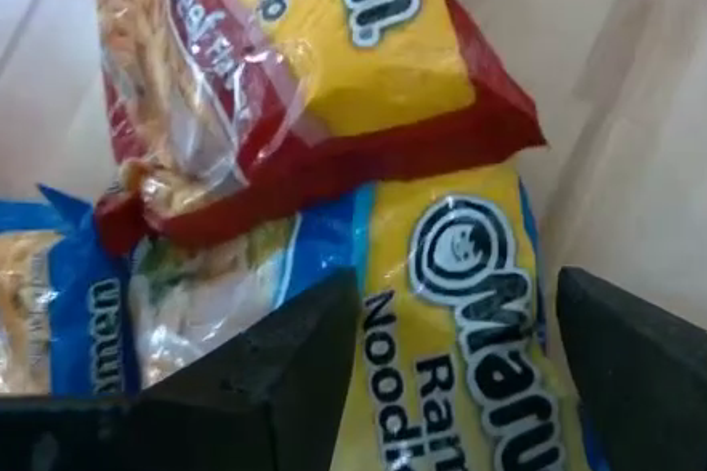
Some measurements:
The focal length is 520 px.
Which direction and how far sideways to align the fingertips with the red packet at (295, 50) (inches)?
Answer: left by 1.4 in
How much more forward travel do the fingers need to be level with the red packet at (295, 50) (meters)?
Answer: 0.016 m
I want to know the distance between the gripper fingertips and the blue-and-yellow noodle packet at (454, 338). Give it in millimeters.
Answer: 14 mm
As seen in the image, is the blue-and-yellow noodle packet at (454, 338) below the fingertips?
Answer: yes
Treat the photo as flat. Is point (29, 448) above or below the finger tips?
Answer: below
